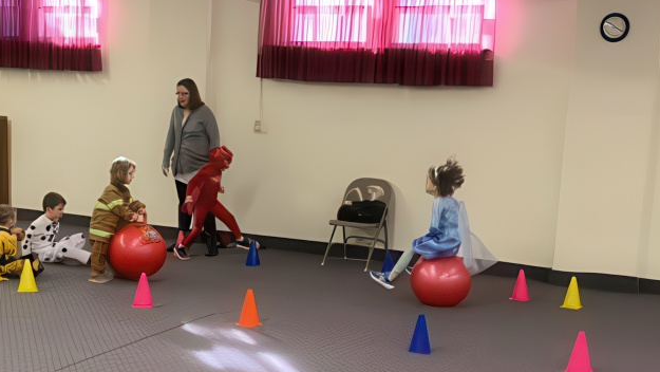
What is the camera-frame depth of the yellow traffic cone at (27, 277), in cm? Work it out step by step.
Edge pixels: (26, 258), (26, 292)
True span across the view ≈ 24.4 cm
Span in pixels = 292 − 258 = 34 px
Focal length ≈ 890 px
Distance from the camera = focal length × true span ÷ span in pixels = 890 × 24.4 ÷ 34 = 638.7 cm
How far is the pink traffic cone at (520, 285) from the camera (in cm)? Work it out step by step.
Edge pixels: (522, 269), (512, 300)
True span across the view ≈ 25.1 cm
Span in pixels = √((522 − 512)² + (300 − 269)²) = 33 px
Distance from the camera = focal length × true span ÷ span in pixels = 890 × 25.1 ÷ 33 = 676.9 cm
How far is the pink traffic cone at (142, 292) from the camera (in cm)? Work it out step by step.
Edge pixels: (144, 273), (135, 307)
True span across the view ≈ 24.2 cm
Span in pixels = √((144 − 135)² + (307 − 273)²) = 35 px
Distance from the camera = focal length × true span ÷ span in pixels = 890 × 24.2 ÷ 35 = 615.4 cm
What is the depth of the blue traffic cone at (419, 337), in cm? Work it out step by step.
Edge pixels: (420, 314), (420, 354)
True span across the view ≈ 23.3 cm
Span in pixels = 354 − 314 = 40 px
Distance from the camera = focal length × true span ÷ span in pixels = 890 × 23.3 ÷ 40 = 518.4 cm
